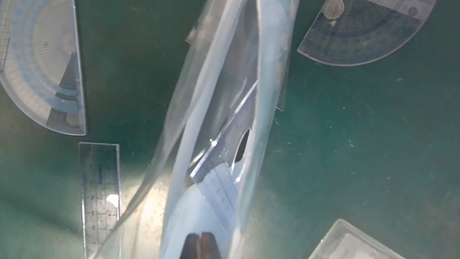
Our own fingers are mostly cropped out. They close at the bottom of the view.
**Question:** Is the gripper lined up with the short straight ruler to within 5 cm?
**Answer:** Nope.

